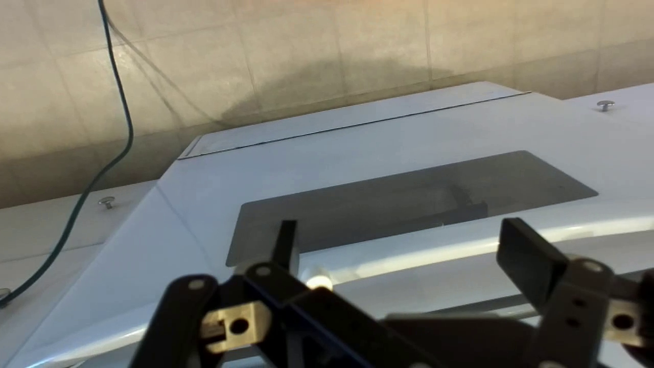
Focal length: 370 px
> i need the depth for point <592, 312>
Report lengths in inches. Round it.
3 in, roughly.
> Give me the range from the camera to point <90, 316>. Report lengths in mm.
It's about 347 mm away.
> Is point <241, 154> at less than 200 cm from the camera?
yes
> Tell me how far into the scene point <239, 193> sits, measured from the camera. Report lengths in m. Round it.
Approximately 0.56 m.
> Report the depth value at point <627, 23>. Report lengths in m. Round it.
Depth: 1.00 m.
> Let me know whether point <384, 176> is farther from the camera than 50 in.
no
